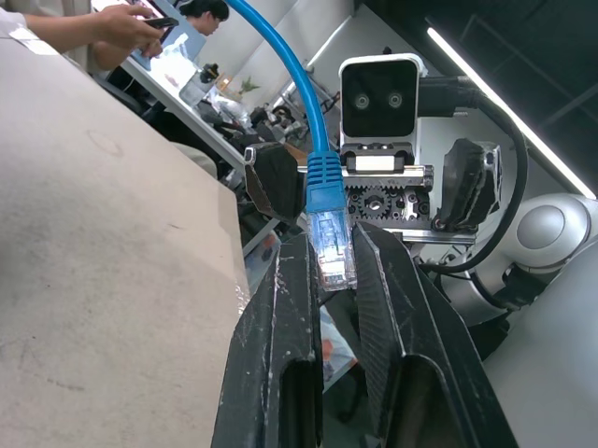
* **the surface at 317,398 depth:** 64 mm
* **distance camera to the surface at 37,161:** 350 mm
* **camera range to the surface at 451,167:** 145 mm
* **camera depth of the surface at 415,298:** 68 mm
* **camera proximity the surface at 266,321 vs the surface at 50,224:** the surface at 266,321
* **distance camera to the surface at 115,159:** 490 mm
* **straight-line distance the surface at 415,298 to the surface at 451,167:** 93 mm
